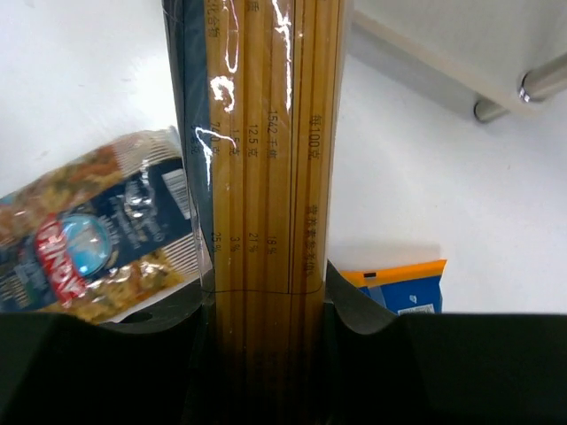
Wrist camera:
Operator: Say how far the surface at (362, 150) is from the surface at (421, 172). [inches] Digits only.
Robot: 2.5
Operator: What is the depth value of the surface at (362, 150)? [inches] Digits only.
Robot: 13.9
Operator: How much distance separates the camera from the surface at (35, 124)? [inches] Digits only.
Robot: 13.0
Operator: The surface at (406, 196) is how far from the camera? [inches] Digits only.
Robot: 13.9
Operator: which one is more distant the surface at (421, 172) or the surface at (192, 166)
Robot: surface at (421, 172)
